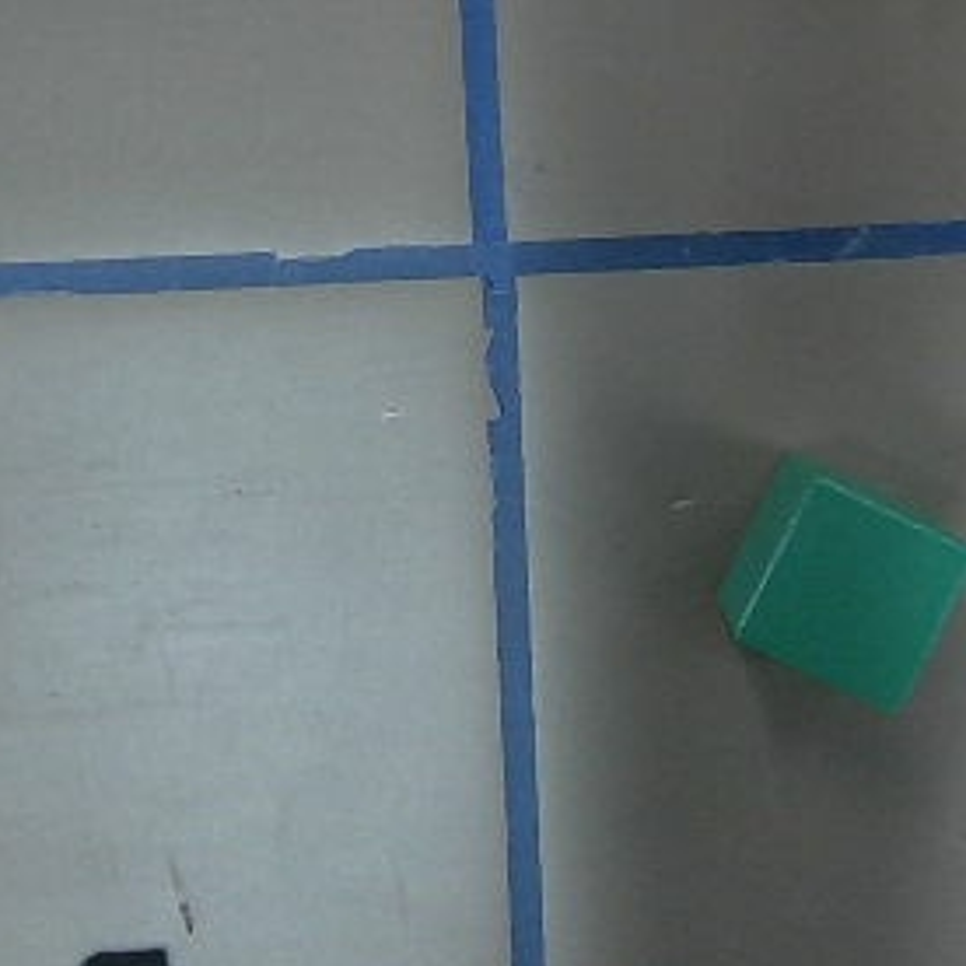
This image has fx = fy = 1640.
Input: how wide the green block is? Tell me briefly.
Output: Close to 6.0 cm.
